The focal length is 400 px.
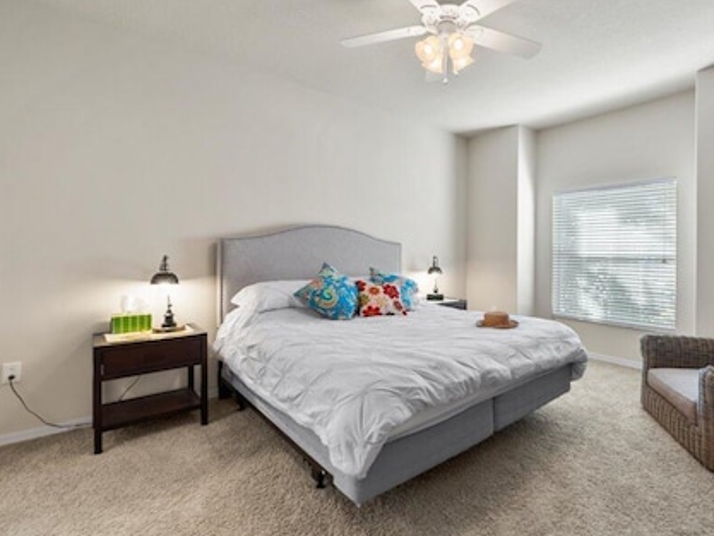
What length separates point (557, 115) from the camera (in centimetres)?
406

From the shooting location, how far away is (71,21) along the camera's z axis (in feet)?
9.46

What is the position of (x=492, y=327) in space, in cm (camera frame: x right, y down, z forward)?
(95, 40, 261)

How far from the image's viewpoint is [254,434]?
2.74m

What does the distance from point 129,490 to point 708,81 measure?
478 centimetres

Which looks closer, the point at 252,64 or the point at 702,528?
the point at 702,528

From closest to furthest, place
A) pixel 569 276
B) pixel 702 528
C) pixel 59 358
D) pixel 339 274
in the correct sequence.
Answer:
1. pixel 702 528
2. pixel 59 358
3. pixel 339 274
4. pixel 569 276

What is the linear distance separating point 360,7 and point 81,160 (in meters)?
2.11

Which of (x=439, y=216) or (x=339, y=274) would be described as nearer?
(x=339, y=274)

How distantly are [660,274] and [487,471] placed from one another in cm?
292

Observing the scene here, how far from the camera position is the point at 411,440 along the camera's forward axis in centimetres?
178

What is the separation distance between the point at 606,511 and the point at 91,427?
3149mm

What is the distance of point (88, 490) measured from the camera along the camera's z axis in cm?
224

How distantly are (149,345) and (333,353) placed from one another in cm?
134

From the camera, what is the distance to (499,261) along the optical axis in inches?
184

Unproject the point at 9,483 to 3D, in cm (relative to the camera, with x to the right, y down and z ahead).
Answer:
(-172, 109, 235)

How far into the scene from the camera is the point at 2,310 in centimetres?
278

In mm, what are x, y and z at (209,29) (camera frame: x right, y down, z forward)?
(-988, -1676, 2895)

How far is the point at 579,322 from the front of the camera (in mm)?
4266

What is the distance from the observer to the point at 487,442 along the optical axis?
2.45m

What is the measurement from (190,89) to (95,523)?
2.83 m

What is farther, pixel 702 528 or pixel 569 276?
pixel 569 276

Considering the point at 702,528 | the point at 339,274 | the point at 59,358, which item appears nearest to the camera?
the point at 702,528
